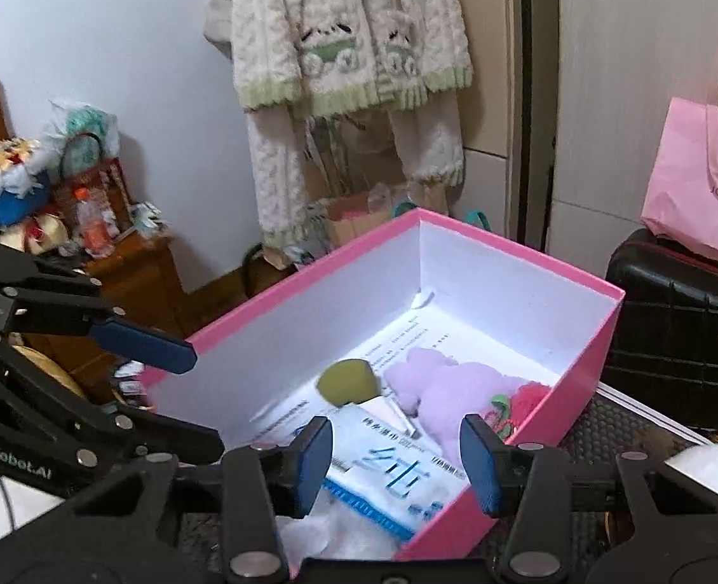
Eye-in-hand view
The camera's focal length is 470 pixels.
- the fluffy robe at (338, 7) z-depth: 3 feet
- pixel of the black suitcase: (687, 338)
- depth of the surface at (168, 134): 4 feet
